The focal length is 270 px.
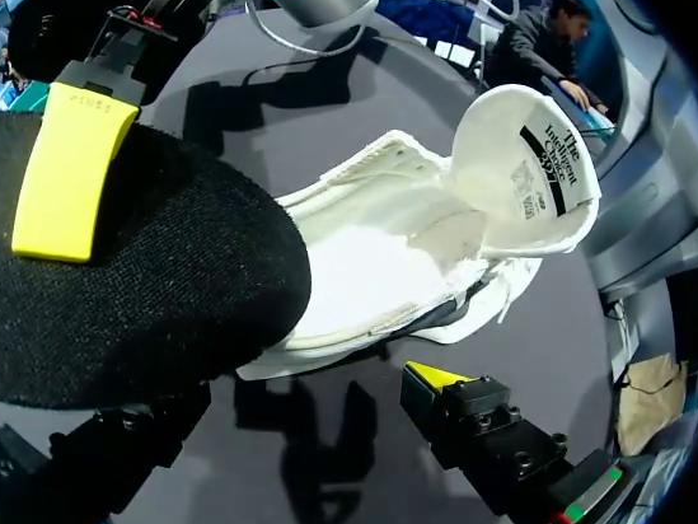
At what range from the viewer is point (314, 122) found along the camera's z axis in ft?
0.915

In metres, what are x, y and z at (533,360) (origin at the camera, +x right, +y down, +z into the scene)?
(0.178, 0.090, 0.199)

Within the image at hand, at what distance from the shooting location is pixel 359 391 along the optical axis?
17.6 cm

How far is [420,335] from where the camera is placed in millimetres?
189

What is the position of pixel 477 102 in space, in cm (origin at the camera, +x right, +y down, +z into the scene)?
(4.7, -5.6, 7.6)

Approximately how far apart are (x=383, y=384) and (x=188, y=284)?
161 millimetres

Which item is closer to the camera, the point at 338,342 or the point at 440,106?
the point at 338,342

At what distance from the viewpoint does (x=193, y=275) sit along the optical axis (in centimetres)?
6.2

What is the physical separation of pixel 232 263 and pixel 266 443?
5.93 inches

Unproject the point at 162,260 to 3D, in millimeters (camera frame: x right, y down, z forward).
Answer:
(-46, -1, 56)

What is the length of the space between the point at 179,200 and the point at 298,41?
20.94 inches

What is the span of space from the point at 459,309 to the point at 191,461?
0.221 metres

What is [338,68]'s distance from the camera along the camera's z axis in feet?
1.136

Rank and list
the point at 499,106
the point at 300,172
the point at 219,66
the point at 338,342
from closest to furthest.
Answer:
the point at 499,106, the point at 338,342, the point at 300,172, the point at 219,66

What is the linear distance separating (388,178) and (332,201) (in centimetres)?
3.1

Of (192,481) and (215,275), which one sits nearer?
(215,275)

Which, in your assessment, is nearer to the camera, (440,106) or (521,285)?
(521,285)

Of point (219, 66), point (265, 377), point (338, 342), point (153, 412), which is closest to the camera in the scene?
point (153, 412)

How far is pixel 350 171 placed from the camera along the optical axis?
0.118 m

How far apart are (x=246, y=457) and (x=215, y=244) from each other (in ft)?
0.543

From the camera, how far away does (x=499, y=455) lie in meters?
0.046

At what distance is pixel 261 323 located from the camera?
0.262ft

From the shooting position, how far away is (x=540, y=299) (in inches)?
8.87
